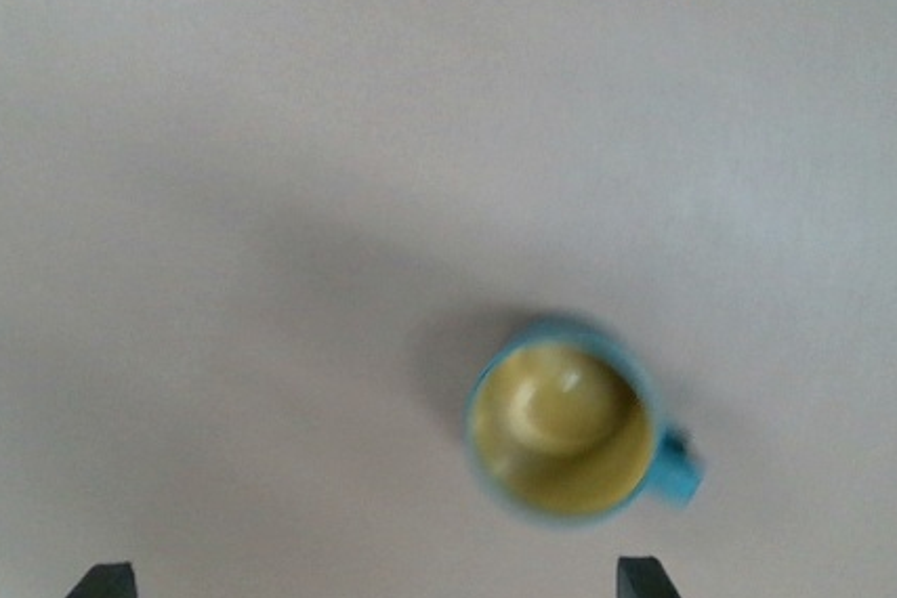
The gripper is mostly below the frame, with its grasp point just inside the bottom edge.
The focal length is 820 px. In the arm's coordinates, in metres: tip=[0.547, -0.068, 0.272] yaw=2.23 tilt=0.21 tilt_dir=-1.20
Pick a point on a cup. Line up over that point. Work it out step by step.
Cup: pixel (564, 424)
Where the gripper would land: (506, 362)
Gap right in the picture ~ 0.030 m
Gap up in the picture ~ -0.033 m
Picture right, in the arm's axes = (cos(yaw), sin(yaw)) = (cos(2.23), sin(2.23)) = (-0.612, 0.790)
Picture up, in the arm's axes = (-sin(yaw), cos(yaw)) = (-0.790, -0.612)
Move = gap right * picture right + gap up * picture up = 0.030 * (-0.612, 0.790) + (-0.033) * (-0.790, -0.612) = (0.008, 0.044) m
Goal = tip + move = (0.547, -0.068) + (0.008, 0.044) = (0.555, -0.024) m
Distance to move = sqrt(0.008**2 + 0.044**2) = 0.045 m
Lined up already (within 0.02 m)? 0.045 >= 0.02, so no
